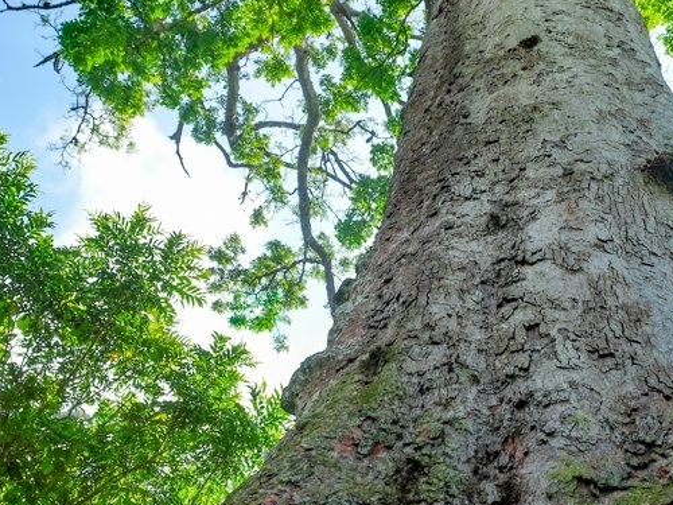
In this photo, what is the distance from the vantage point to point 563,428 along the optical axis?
3.52 feet

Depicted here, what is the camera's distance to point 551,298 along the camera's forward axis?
1282mm

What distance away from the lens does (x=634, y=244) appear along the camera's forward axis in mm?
1370

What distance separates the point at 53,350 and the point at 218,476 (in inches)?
54.0

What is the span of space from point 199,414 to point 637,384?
13.5ft

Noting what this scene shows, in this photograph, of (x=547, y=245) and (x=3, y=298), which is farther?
(x=3, y=298)

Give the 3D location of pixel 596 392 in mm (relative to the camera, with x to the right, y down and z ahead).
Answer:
(390, 208, 1110)

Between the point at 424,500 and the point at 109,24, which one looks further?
the point at 109,24

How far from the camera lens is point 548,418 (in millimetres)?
1103

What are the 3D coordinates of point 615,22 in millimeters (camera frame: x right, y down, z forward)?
(819, -674, 2090)

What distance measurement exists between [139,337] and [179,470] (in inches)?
35.5

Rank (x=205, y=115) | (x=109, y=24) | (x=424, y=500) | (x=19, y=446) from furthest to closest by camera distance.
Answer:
(x=205, y=115) → (x=109, y=24) → (x=19, y=446) → (x=424, y=500)

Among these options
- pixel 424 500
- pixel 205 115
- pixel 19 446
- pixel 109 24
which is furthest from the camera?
pixel 205 115

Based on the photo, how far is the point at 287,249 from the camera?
32.2ft

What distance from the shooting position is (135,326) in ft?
16.0

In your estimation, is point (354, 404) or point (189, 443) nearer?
point (354, 404)

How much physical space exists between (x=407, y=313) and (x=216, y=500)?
14.1ft

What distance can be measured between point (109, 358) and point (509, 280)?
405cm

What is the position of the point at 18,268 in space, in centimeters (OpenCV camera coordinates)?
(-186, 8, 468)

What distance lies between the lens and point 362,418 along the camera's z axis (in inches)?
47.3

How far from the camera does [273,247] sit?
32.2 ft

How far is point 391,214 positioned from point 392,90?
6.23 metres

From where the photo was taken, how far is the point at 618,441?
1.04 meters
